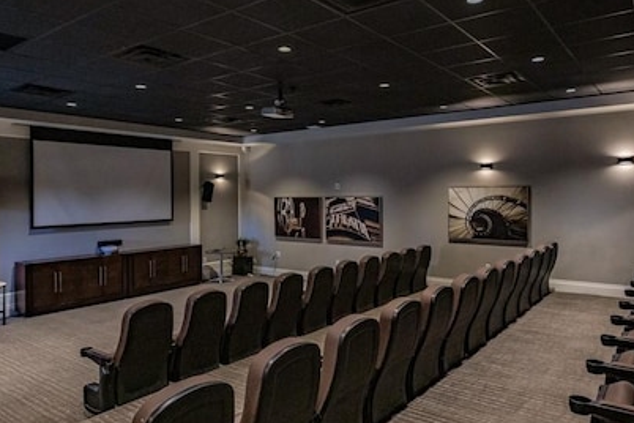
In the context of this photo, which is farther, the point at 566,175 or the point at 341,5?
the point at 566,175

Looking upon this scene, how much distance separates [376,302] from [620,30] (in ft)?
14.3

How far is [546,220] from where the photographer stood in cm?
782

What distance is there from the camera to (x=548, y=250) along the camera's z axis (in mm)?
6859

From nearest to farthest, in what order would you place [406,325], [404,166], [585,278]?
[406,325], [585,278], [404,166]

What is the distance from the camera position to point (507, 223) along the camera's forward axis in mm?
8144

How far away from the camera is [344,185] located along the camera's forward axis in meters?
10.2

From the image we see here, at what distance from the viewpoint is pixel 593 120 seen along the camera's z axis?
7337mm

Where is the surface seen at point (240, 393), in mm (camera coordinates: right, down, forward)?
(-653, 1576, 4144)

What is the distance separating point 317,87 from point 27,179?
5324 mm

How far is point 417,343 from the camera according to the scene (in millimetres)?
3586

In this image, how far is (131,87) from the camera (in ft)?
20.7

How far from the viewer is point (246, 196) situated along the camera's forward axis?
11.9 meters

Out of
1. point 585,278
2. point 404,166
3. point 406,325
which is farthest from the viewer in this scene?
point 404,166

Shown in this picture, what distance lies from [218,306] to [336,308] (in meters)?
1.87

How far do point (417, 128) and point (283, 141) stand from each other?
3.44 meters

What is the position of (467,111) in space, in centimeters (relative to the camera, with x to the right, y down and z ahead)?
(272, -181, 815)

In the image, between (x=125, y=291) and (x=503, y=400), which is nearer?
(x=503, y=400)

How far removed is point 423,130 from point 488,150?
4.46ft

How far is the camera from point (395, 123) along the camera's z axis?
916 centimetres

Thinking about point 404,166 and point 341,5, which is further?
point 404,166

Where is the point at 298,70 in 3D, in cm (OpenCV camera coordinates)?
(-20, -169, 547)

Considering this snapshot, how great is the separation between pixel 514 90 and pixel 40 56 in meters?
6.03
